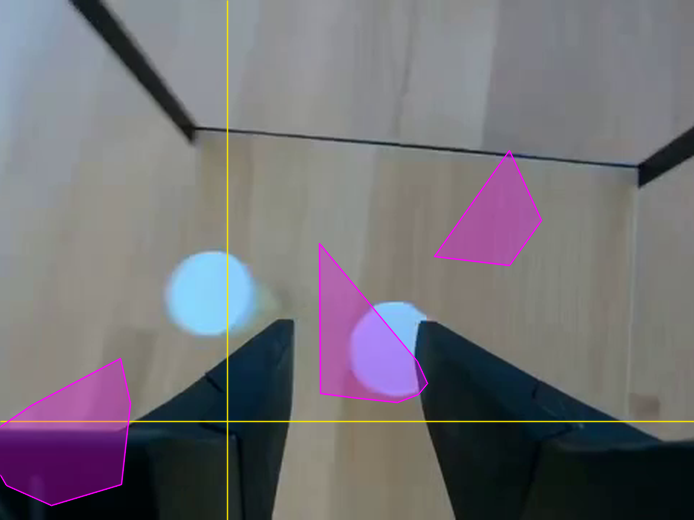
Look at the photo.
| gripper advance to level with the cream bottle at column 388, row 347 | 2.5 centimetres |
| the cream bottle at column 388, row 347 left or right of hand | right |
